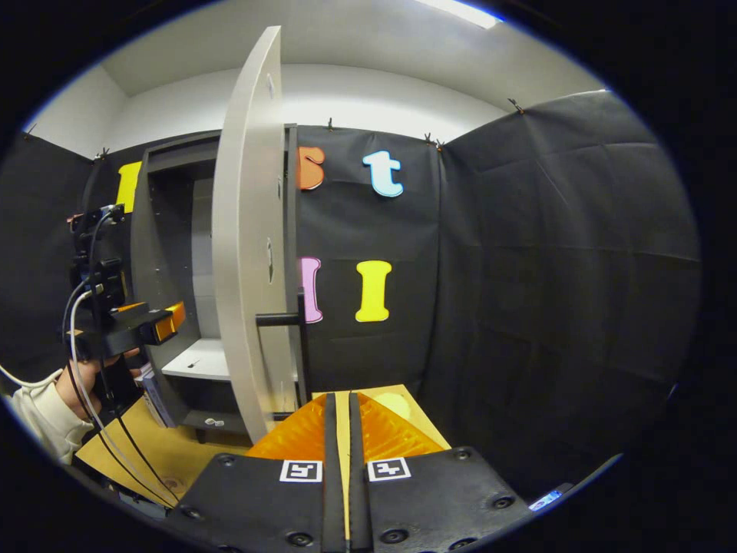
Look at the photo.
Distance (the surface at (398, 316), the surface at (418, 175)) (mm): 789
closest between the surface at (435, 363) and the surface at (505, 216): surface at (505, 216)
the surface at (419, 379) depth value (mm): 1211
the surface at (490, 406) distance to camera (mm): 740
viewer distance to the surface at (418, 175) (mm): 1121
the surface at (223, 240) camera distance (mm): 94
